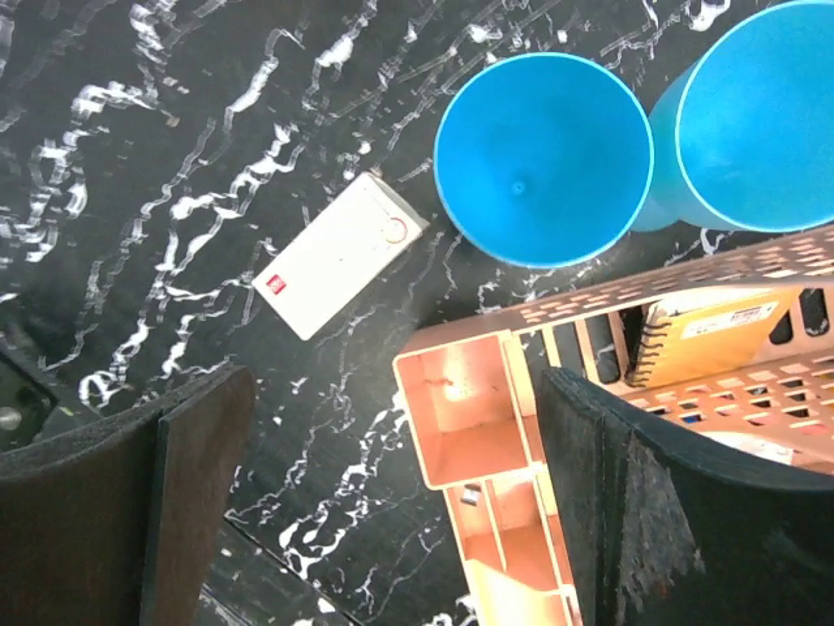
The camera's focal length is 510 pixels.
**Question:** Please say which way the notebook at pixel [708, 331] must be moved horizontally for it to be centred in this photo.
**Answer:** left

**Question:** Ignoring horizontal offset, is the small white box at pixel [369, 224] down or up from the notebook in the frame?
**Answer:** up

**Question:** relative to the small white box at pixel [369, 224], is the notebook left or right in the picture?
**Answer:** right

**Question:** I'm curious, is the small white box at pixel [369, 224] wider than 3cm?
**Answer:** Yep

